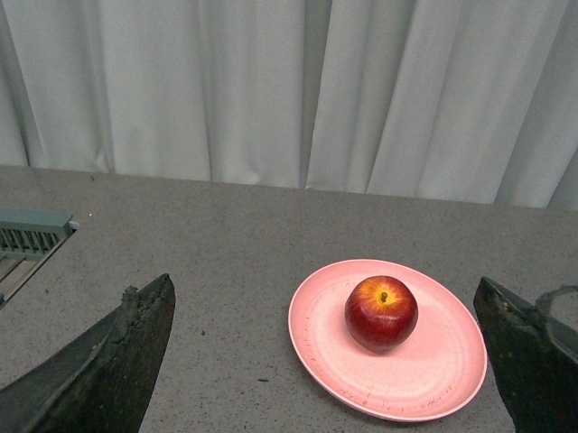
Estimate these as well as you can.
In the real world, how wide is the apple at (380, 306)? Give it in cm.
Approximately 8.3 cm

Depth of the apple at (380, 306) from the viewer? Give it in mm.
Approximately 384 mm

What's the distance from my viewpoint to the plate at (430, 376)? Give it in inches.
Approximately 15.3 in

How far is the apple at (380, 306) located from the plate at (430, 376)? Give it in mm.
Approximately 95 mm

